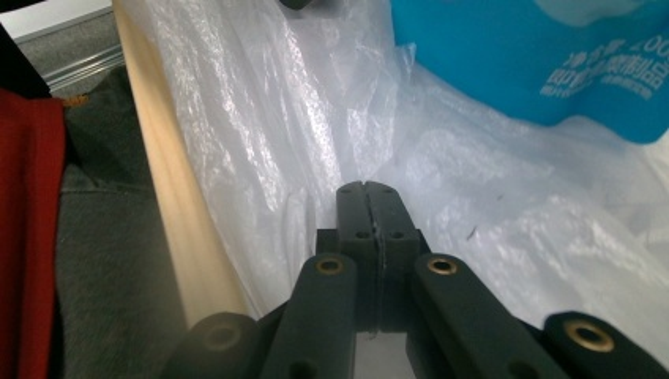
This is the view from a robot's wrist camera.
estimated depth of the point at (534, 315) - 3 inches
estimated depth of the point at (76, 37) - 50 inches
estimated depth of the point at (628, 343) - 2 inches
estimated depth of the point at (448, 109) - 5 inches
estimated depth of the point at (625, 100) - 4 inches
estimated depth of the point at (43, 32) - 51 inches
